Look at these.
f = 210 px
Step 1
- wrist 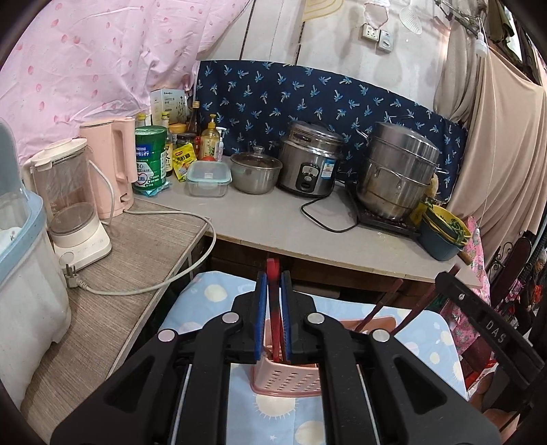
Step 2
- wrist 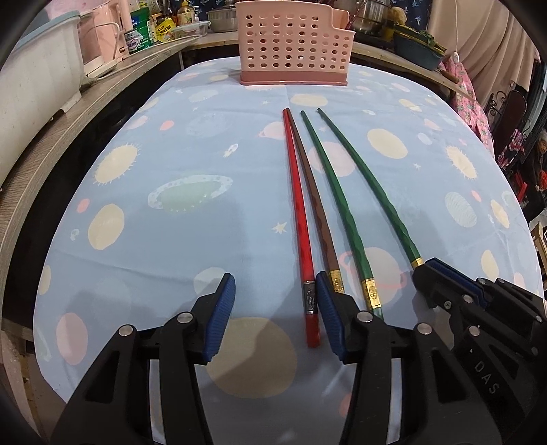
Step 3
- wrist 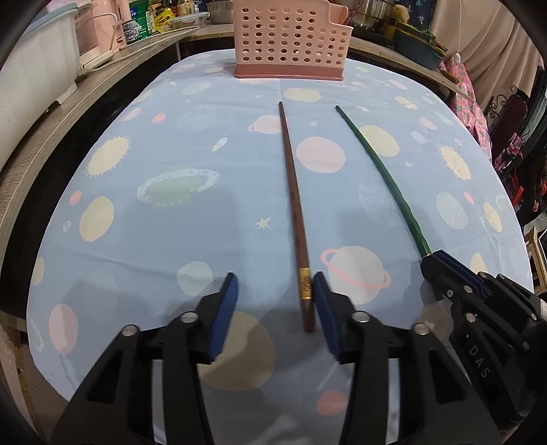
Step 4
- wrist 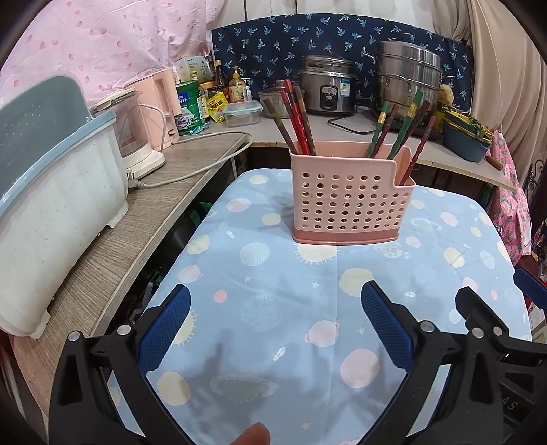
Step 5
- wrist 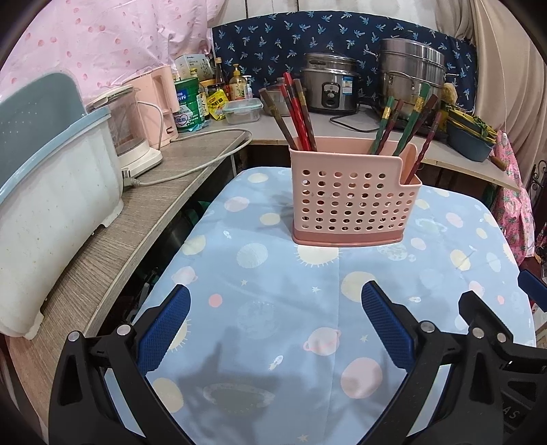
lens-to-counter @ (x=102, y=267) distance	8.6in
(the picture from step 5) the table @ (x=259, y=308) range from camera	9.6in
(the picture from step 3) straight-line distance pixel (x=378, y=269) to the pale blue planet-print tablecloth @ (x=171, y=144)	8.7in
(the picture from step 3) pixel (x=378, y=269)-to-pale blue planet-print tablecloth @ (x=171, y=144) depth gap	2.2in
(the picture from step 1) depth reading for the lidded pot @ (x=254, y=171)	27.2in
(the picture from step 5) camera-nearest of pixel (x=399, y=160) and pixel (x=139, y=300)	Pixel (x=399, y=160)
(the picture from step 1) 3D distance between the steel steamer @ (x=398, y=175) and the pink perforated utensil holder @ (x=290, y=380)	25.4in
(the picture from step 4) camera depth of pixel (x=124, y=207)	12.7in
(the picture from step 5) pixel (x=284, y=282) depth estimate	10.6in
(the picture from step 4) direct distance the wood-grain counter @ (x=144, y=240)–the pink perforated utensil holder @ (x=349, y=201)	11.9in
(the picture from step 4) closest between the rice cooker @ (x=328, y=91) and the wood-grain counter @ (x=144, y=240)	The wood-grain counter
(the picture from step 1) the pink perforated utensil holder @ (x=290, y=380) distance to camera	8.1in
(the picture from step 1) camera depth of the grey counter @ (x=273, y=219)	24.6in
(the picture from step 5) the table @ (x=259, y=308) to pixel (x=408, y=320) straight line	8.1in
